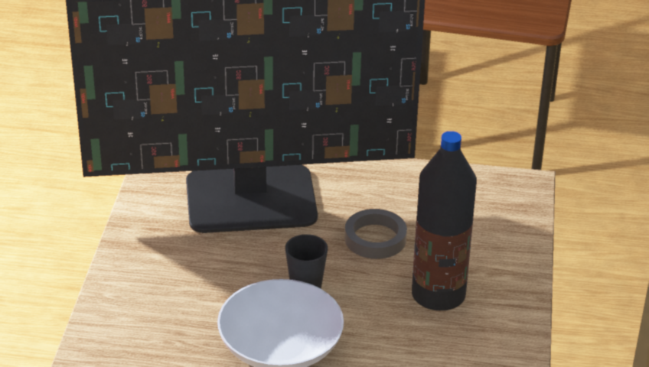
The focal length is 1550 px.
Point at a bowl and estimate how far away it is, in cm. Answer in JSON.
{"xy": [280, 323], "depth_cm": 242.7}
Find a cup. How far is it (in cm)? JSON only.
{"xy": [306, 258], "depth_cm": 248.8}
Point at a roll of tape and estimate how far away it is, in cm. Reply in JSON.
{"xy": [375, 247], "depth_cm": 254.8}
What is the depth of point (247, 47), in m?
2.48
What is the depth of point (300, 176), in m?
2.72
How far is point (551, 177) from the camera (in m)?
2.75
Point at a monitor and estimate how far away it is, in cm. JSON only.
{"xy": [244, 96], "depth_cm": 254.3}
